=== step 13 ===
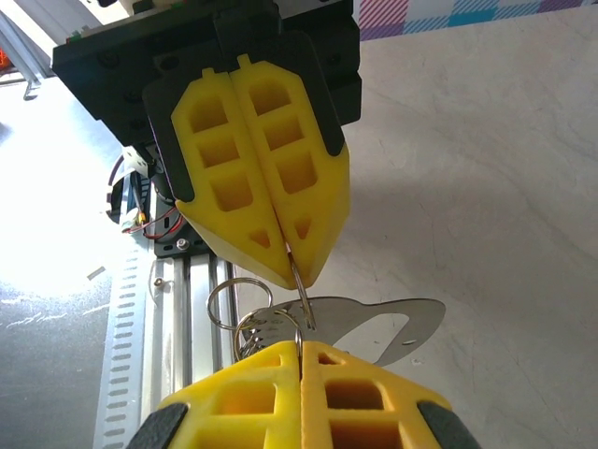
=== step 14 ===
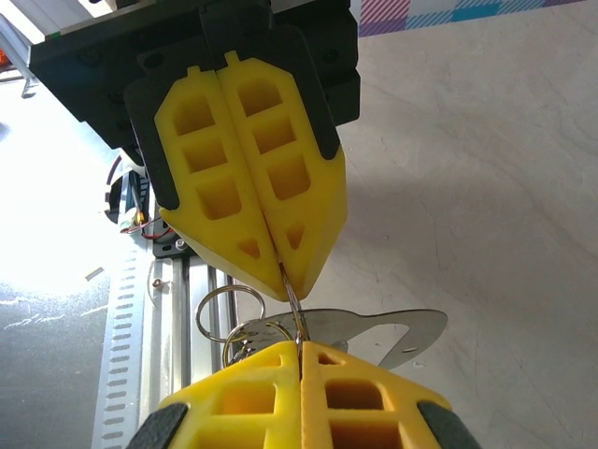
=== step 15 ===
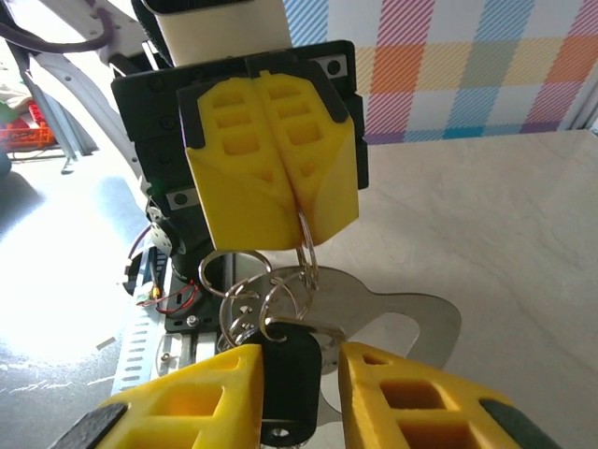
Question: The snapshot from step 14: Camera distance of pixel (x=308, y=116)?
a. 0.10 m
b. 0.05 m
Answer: a.

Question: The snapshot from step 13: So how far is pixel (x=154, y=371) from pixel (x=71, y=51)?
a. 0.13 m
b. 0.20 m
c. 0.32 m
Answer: c.

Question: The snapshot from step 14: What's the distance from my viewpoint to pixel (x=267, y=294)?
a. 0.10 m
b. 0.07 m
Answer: a.

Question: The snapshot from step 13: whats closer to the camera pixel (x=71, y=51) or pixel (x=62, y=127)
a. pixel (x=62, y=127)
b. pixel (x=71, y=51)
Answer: b.

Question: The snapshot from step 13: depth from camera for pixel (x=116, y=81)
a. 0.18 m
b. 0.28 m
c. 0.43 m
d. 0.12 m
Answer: d.

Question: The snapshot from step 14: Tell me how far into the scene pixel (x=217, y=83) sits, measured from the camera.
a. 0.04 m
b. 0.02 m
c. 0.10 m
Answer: c.

